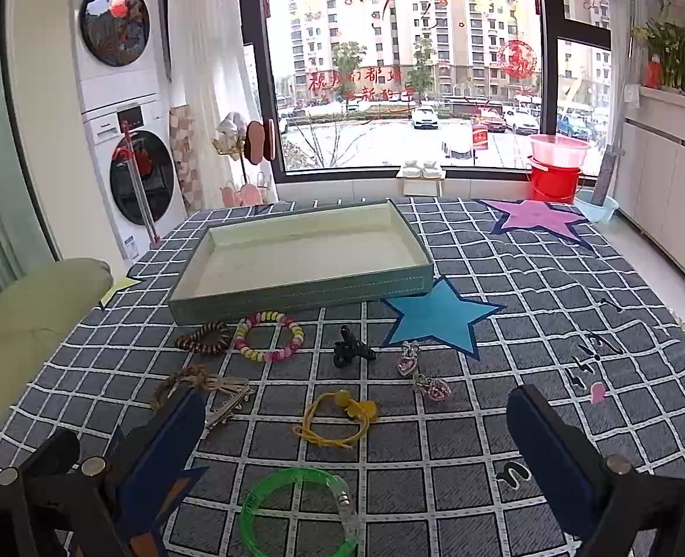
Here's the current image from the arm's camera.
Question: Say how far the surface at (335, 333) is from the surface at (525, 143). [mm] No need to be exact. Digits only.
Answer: 2169

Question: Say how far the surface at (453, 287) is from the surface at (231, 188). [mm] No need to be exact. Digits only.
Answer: 1856

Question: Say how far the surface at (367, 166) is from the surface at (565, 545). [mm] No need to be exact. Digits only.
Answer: 2255

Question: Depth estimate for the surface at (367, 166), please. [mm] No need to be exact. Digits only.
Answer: 2217

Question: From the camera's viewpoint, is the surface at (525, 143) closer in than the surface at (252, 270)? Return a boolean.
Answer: False

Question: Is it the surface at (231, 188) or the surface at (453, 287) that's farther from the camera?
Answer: surface at (231, 188)

